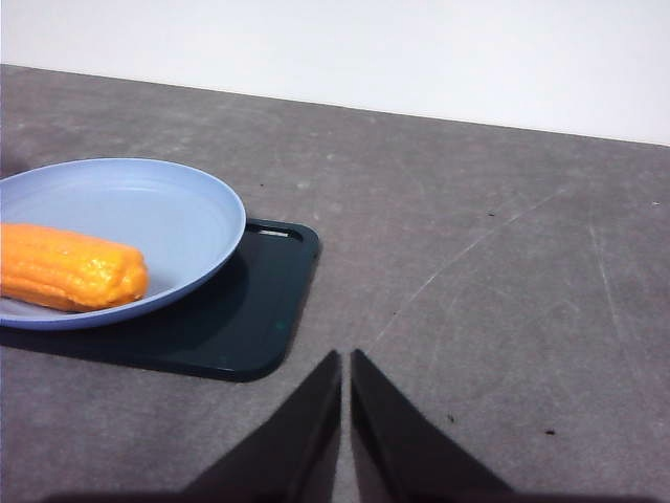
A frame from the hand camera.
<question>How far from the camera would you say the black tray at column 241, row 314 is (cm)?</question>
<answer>30.6</answer>
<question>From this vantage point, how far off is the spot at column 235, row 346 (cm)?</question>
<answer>28.2</answer>
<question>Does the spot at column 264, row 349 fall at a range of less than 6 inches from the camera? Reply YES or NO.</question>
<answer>NO</answer>
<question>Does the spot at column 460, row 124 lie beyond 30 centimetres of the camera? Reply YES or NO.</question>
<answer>YES</answer>
